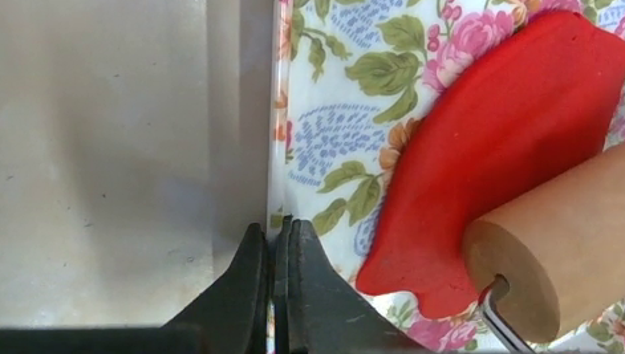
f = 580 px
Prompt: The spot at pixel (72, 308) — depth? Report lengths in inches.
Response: 5.2

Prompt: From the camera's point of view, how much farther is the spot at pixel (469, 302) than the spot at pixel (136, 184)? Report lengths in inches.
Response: 3.4

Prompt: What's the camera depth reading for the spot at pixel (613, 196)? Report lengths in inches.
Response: 6.6

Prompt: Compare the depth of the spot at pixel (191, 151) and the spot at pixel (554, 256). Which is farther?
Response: spot at pixel (554, 256)

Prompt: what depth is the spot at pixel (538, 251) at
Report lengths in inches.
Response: 6.2

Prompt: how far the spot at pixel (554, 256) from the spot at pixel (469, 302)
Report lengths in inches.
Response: 2.4

